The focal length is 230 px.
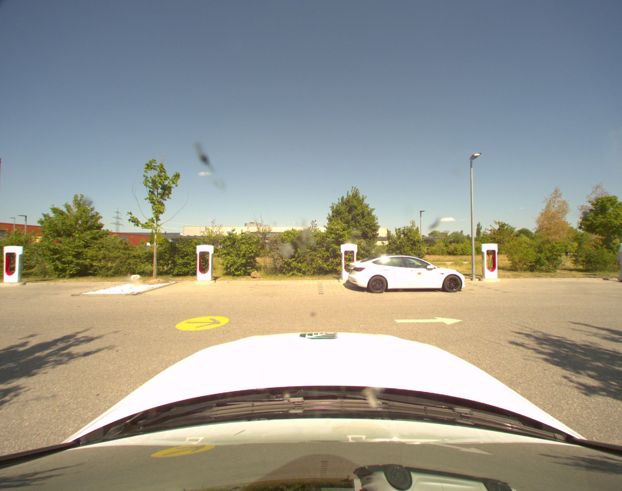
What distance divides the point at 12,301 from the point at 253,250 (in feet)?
28.6

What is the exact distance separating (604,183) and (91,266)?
52.0 meters

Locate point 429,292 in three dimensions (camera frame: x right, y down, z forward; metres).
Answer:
(4.32, 1.82, 8.84)

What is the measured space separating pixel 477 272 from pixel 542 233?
27.5 m

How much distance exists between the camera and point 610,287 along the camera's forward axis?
374 inches

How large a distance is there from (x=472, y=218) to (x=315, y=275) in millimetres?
8571

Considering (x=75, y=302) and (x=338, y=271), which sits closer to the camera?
(x=75, y=302)

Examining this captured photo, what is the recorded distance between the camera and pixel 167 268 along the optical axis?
50.8 feet

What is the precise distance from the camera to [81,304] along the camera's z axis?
6.96 m

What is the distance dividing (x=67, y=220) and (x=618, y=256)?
1296 inches

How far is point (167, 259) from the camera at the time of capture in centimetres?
1353

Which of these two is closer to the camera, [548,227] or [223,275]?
[223,275]

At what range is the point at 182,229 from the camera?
236 feet

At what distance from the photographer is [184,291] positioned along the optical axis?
9.34m

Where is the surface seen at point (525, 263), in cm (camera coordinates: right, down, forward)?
(1247, 114, 1382)

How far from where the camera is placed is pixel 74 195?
698 inches

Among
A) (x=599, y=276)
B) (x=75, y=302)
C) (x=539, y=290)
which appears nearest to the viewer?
(x=75, y=302)

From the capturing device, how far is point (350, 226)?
51.4ft

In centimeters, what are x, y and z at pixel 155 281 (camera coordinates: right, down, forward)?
(-762, 175, 1110)

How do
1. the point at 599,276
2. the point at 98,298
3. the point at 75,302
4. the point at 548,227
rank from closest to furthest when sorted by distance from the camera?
the point at 75,302 → the point at 98,298 → the point at 599,276 → the point at 548,227

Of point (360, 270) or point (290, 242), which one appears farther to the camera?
point (290, 242)

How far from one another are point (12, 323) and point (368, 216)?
51.0 feet

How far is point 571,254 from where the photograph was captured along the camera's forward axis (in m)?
14.6
